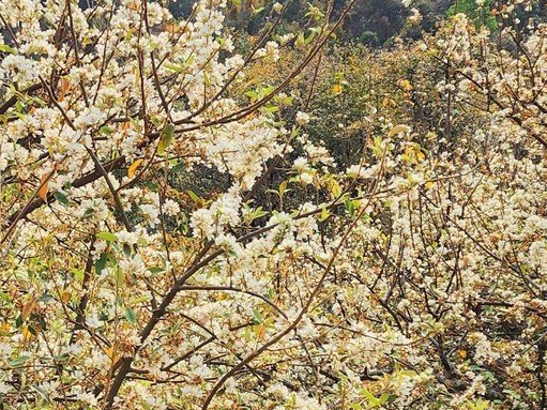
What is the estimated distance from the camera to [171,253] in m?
4.20

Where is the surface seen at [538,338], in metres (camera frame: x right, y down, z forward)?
(2.13, 1.13, 7.94)

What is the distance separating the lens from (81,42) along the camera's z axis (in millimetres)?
4826

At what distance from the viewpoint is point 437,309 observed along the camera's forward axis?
8605 millimetres

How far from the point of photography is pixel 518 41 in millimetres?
10168

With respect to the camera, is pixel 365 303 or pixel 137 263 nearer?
pixel 137 263

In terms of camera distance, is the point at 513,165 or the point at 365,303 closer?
the point at 365,303

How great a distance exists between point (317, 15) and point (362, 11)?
217 feet

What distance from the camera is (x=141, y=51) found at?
3.48 meters

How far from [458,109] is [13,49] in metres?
11.0

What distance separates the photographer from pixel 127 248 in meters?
3.47

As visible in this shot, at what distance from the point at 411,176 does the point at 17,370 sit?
200 centimetres

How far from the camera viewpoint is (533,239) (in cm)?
868

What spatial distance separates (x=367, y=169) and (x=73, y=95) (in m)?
1.36

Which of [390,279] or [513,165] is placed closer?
[390,279]

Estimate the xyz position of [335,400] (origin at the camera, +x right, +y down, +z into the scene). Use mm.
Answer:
(328, 1114, 5196)

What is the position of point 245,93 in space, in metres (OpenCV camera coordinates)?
(-0.18, -0.58, 4.94)

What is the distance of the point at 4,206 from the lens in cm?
345

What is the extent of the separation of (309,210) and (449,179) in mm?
5728

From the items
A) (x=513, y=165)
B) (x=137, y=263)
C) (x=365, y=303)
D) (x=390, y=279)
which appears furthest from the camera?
(x=513, y=165)

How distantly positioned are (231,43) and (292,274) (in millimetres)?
1334

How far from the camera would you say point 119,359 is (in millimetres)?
3330

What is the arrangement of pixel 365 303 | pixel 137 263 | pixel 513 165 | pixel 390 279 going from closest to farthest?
pixel 137 263 → pixel 365 303 → pixel 390 279 → pixel 513 165
